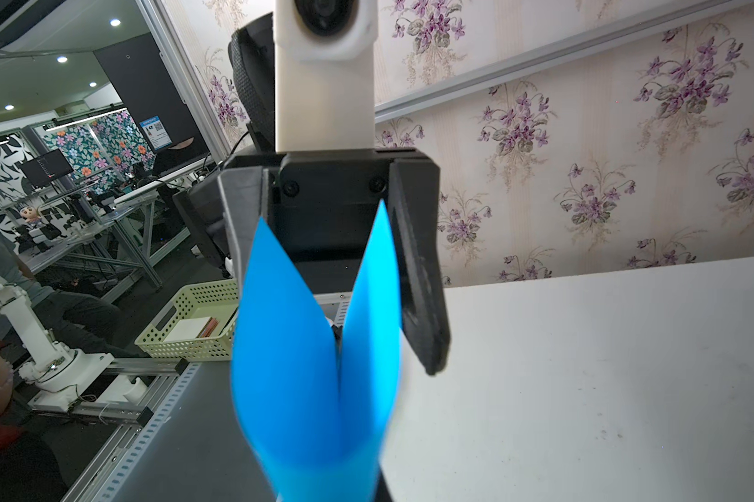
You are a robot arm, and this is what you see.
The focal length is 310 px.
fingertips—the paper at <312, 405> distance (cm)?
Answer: 2.9
